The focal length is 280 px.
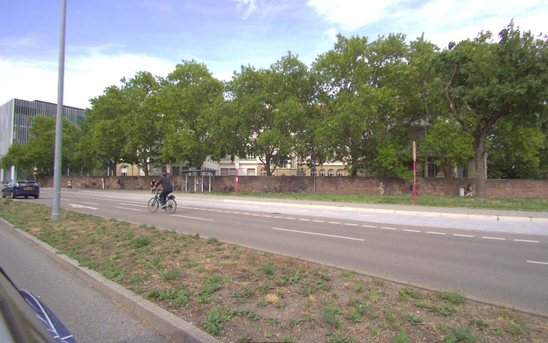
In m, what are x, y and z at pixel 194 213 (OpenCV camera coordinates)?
(-4.02, 2.19, 15.13)

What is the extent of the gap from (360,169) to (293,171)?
31.0 m

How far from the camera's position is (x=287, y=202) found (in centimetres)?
2058

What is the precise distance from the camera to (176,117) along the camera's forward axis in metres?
35.8

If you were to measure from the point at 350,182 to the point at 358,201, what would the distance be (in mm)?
17255

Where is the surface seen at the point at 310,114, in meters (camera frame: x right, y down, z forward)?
(5.35, -7.16, 37.74)

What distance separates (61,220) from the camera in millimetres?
9492

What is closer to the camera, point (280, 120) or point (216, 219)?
point (216, 219)

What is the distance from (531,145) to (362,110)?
18140mm

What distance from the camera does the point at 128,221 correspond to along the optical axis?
1029 cm

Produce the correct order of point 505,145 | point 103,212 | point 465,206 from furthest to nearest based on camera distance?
point 505,145 > point 465,206 > point 103,212

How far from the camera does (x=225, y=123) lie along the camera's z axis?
32284 millimetres

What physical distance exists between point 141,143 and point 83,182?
25.2 metres

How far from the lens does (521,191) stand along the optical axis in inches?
1319

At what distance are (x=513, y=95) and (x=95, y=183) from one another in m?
57.2

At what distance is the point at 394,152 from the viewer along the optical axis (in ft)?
104

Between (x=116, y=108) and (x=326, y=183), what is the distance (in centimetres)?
3077

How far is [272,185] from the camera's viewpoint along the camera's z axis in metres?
37.8

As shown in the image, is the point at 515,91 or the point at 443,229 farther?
the point at 515,91

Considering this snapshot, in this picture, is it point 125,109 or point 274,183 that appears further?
point 125,109

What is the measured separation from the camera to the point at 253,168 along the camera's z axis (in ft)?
232

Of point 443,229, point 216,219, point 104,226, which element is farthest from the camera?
point 216,219

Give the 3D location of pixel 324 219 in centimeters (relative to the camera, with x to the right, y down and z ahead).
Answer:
(249, 217, 1305)
